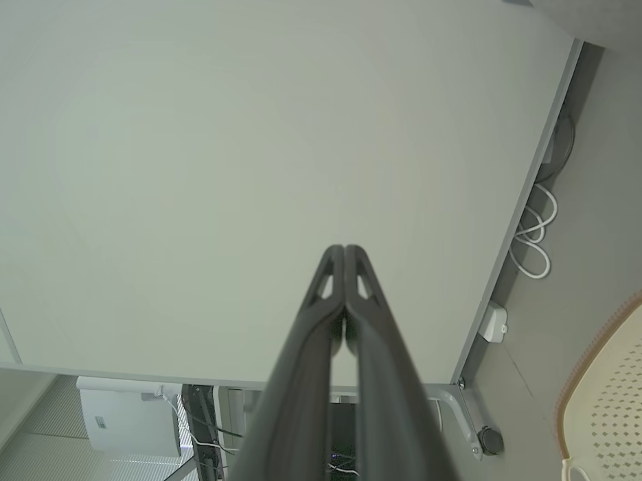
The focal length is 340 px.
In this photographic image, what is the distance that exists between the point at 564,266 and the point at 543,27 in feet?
1.451

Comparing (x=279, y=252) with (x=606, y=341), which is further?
(x=279, y=252)

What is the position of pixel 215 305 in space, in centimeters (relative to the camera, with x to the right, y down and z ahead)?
(-24.3, 15.2, 80.1)

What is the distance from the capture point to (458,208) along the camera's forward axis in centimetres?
68.1

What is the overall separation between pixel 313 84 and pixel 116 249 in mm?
529

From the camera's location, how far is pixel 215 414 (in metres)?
1.043

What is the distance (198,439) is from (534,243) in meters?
1.110

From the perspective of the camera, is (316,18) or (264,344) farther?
(264,344)

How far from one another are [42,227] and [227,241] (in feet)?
1.223

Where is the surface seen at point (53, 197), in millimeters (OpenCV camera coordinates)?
(-520, -84, 677)

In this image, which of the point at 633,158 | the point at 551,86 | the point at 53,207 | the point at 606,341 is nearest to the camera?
the point at 606,341

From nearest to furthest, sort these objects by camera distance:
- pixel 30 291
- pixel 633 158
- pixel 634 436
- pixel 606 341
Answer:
pixel 606 341
pixel 634 436
pixel 633 158
pixel 30 291

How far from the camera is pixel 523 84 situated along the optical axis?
1.865 ft

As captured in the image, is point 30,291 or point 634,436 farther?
point 30,291

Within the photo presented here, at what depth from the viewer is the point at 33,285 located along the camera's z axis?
30.53 inches

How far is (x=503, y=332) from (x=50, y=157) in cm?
104.9

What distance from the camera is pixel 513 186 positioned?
65.7 cm

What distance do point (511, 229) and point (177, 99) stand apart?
706mm

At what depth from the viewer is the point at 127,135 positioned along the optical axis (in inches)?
24.42

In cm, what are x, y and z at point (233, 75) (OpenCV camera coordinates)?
(-14.7, -27.9, 57.2)

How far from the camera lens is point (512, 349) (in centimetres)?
77.3

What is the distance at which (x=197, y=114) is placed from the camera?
603mm

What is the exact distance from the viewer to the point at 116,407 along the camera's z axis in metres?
1.014
